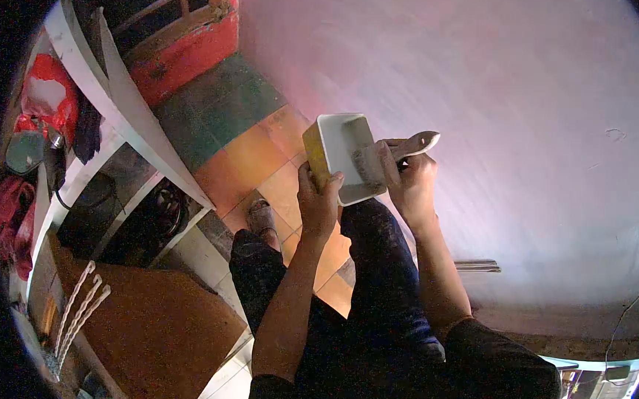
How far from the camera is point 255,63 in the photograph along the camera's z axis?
0.988 metres

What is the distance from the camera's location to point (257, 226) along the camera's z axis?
875mm

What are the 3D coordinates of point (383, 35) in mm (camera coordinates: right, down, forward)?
(158, -437, 470)

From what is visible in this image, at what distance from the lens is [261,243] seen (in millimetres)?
416

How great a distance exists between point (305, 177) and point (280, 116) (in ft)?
2.542

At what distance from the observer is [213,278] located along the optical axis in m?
0.846

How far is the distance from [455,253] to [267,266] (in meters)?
0.781

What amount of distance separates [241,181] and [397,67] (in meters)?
0.761

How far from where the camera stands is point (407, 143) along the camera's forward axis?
29.1cm

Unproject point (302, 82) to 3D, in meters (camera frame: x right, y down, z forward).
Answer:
(-0.081, -0.494, 0.870)

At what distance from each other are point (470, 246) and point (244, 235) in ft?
2.546

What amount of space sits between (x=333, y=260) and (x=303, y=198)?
0.681 m

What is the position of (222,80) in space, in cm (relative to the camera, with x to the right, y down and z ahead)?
(-50.4, -59.2, 96.1)

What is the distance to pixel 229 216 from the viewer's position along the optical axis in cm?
89.4

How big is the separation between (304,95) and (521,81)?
0.835 m

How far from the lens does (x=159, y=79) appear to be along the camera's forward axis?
32.86 inches

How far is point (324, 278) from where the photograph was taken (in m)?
0.932

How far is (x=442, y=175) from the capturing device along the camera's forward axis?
2.125ft
